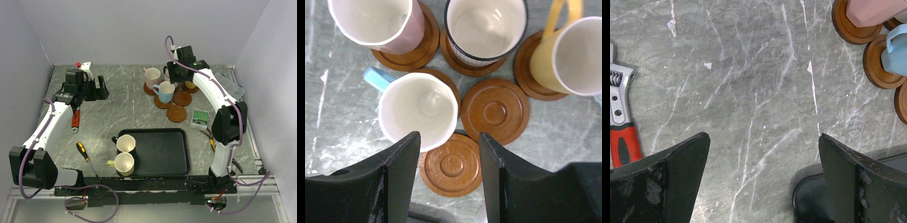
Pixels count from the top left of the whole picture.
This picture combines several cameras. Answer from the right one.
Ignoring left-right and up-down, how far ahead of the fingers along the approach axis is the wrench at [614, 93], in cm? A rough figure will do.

11

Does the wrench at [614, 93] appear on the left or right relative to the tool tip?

left

